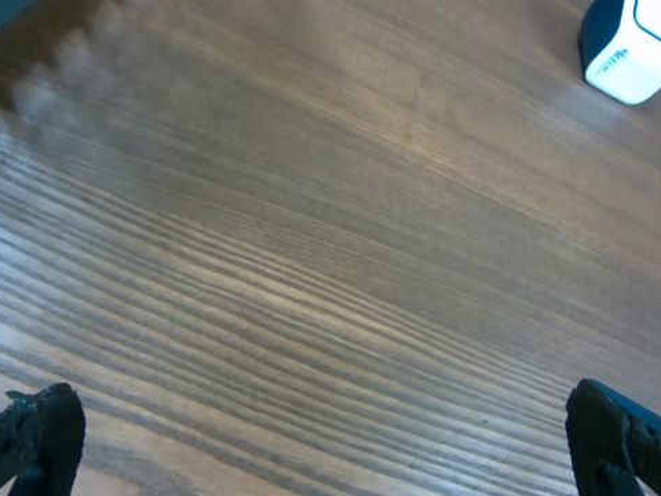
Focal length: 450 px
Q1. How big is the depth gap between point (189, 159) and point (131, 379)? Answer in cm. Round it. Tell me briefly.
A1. 6 cm behind.

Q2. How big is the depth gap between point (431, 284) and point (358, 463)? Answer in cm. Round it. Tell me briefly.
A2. 7 cm behind.

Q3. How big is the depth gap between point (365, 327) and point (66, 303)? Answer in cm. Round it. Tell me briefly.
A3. 5 cm behind.

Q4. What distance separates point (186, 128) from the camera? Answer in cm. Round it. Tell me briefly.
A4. About 28 cm from the camera.

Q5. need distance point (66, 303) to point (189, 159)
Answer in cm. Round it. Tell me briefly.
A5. That's roughly 11 cm.

